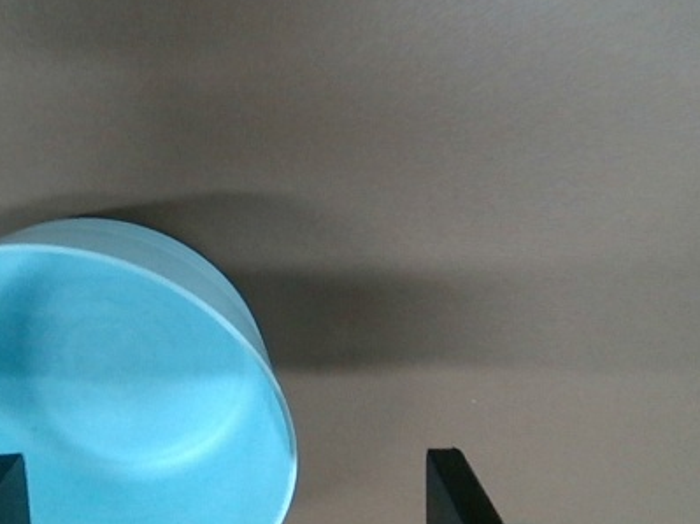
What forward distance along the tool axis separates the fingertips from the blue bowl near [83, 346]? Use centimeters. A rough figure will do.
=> 5 centimeters.
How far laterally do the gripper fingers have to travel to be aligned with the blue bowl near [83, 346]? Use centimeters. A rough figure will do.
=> 5 centimeters to the left.
